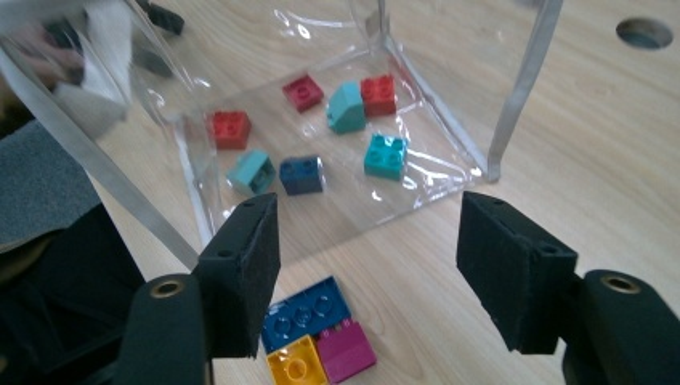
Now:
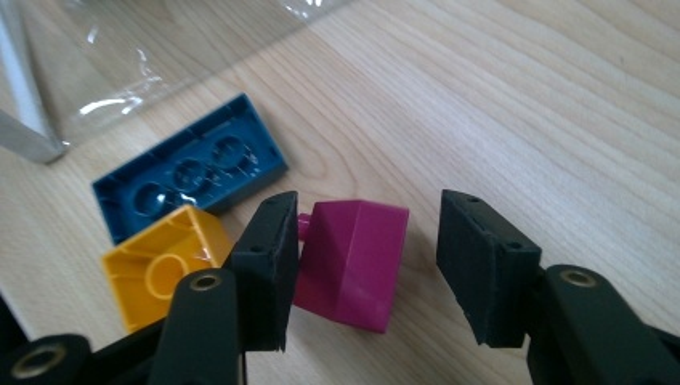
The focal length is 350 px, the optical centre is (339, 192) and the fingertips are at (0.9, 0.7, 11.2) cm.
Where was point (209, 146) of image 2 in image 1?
[312, 300]
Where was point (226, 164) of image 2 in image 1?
[321, 311]
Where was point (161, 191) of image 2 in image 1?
[288, 322]
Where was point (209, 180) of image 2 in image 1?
[312, 318]
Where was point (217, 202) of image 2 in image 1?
[317, 332]
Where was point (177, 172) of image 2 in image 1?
[296, 312]
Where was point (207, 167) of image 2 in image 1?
[311, 312]
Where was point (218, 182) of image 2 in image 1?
[318, 319]
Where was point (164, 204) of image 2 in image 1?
[290, 329]
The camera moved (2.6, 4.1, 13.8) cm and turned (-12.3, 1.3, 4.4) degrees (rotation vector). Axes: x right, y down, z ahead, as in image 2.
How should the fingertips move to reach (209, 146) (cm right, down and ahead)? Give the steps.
Match in image 1: (312, 300)
Lens distortion: small
Corrected for the turn = (312, 300) rotated by (12.3, -1.3, -4.4) degrees = (310, 224)
Disparity in x = 310 - 209 = 101 px
Pixels from centre = 310 - 339 = -29 px
Depth = (focal length * move right - pixels from centre * move ahead) / disparity = (350 * 2.6 - (-29) * 13.8) / 101 = (910 - (-400.2)) / 101 = 1310.2 / 101 = 13.0 cm
Right of the camera = (x - centre x) * depth / focal length = (209 - 339) * 13.0 / 350 = -4.8 cm
Down from the camera = (y - centre y) * depth / focal length = (146 - 192) * 13.0 / 350 = -1.7 cm
From the fingertips = (right, down, depth) - fingertips = (-4.8, -1.7, 13.0) - (0.9, 0.7, 11.2) = (-5.7, -2.4, 1.8) cm
Between the fingers? no
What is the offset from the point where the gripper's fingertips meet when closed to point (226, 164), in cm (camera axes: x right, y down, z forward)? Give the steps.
Match in image 1: (321, 311)
Lens distortion: small
Corrected for the turn = (321, 311) rotated by (12.3, -1.3, -4.4) degrees = (320, 233)
Disparity in x = 320 - 226 = 94 px
Pixels from centre = 320 - 339 = -19 px
Depth = (focal length * move right - pixels from centre * move ahead) / disparity = (350 * 2.6 - (-19) * 13.8) / 94 = (910 - (-262.2)) / 94 = 1172.2 / 94 = 12.5 cm
Right of the camera = (x - centre x) * depth / focal length = (226 - 339) * 12.5 / 350 = -4.0 cm
Down from the camera = (y - centre y) * depth / focal length = (164 - 192) * 12.5 / 350 = -1.0 cm
From the fingertips = (right, down, depth) - fingertips = (-4.0, -1.0, 12.5) - (0.9, 0.7, 11.2) = (-4.9, -1.7, 1.3) cm
Between the fingers? no
